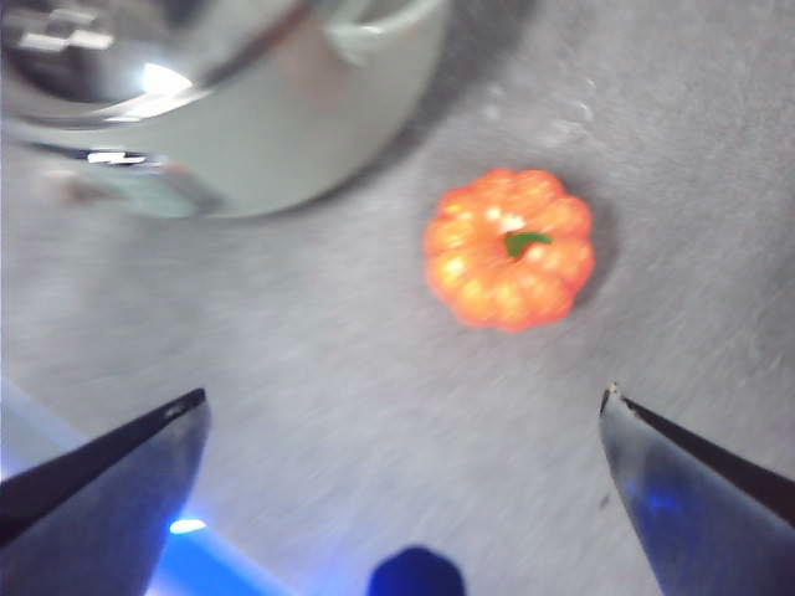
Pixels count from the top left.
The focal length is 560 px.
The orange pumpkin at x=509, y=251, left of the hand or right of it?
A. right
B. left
A. right
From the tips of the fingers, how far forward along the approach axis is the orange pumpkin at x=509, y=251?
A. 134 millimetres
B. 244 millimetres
A. 134 millimetres
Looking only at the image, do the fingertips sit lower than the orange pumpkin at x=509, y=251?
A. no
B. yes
B. yes
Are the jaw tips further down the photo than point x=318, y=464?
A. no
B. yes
A. no
